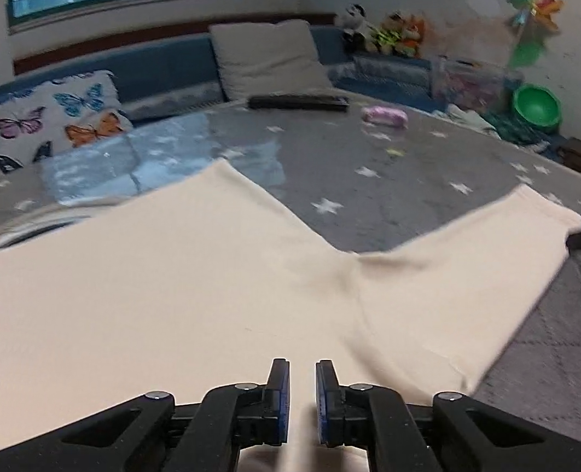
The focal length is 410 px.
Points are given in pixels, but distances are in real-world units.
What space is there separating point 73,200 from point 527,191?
1.484 feet

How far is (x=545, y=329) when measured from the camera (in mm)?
215

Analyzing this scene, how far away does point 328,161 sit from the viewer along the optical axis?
0.436m

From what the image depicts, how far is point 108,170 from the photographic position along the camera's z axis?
0.445 m

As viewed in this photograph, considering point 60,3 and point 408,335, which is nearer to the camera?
point 408,335

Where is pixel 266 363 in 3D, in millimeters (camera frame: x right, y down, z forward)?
(-12, 64, 198)

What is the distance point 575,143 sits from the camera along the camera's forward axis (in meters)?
1.487

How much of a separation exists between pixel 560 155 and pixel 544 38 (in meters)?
0.611

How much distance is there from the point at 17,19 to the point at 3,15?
2.124 ft

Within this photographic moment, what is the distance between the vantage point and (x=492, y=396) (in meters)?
0.178

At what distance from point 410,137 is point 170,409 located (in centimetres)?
49.6

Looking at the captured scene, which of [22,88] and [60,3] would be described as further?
[60,3]

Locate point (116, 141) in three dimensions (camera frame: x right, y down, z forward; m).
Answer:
(-0.247, -0.138, 0.535)

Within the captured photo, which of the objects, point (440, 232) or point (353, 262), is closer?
point (353, 262)

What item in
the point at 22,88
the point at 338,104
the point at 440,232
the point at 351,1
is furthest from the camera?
the point at 351,1

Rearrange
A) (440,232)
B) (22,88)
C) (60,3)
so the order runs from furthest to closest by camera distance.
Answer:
(60,3), (22,88), (440,232)

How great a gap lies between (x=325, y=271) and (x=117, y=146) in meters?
0.399

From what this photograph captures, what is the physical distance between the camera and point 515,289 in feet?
0.801

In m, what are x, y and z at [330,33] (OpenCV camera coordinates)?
(0.228, -1.223, 2.228)

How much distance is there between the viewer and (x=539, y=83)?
1.606 metres

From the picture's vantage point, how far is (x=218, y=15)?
7.994ft

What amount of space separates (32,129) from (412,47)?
1962 mm

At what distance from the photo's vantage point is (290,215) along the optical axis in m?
0.313
